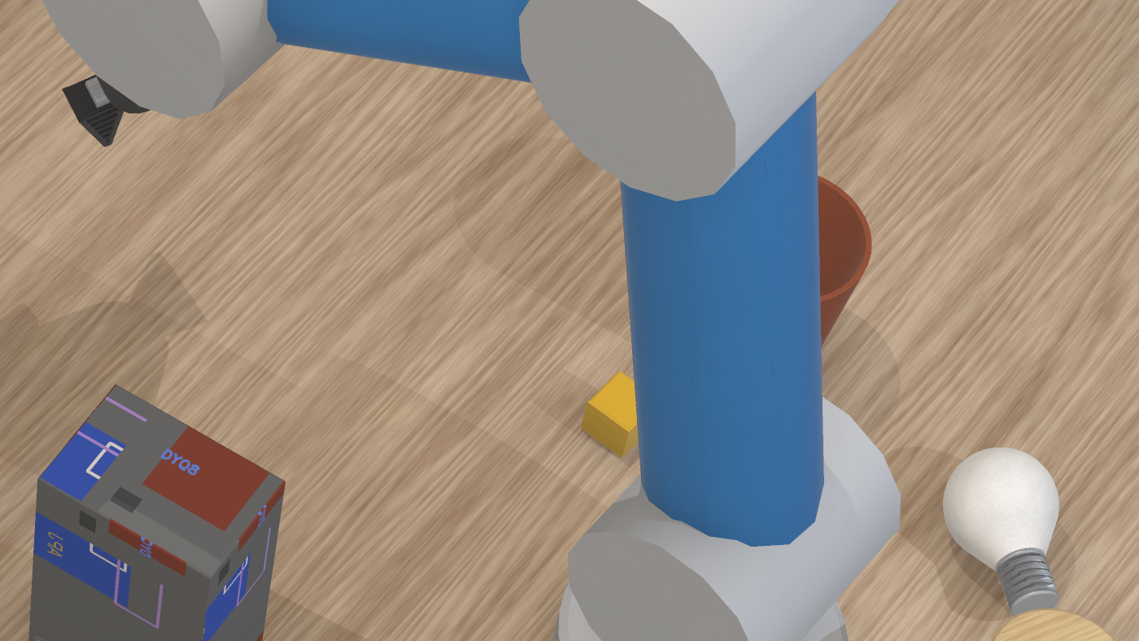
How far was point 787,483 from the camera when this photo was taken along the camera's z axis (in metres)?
1.81

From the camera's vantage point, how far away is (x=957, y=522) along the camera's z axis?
2.02m

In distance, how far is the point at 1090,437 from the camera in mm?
2105

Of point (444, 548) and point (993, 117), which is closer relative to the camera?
point (444, 548)

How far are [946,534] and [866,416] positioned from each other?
0.08 meters

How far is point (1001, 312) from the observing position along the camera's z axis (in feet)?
7.03

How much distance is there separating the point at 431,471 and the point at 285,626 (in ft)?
0.39

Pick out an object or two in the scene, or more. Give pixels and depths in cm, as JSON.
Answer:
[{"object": "bulb", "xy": [1006, 521], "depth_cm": 200.8}]

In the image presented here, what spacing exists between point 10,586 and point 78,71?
32.2 cm

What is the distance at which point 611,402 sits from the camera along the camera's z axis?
6.705ft

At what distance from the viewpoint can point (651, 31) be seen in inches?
62.47

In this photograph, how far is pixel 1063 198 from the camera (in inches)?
86.40

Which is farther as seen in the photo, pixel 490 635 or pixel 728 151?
pixel 490 635

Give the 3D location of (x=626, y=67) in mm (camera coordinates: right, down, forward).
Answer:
(23, -101, 1611)

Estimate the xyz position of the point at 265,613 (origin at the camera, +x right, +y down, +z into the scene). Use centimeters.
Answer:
(-14.4, 13.9, 191.4)

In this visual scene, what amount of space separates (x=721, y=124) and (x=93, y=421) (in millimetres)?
377

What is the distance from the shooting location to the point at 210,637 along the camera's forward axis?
183.9 centimetres

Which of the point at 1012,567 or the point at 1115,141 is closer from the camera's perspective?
the point at 1012,567
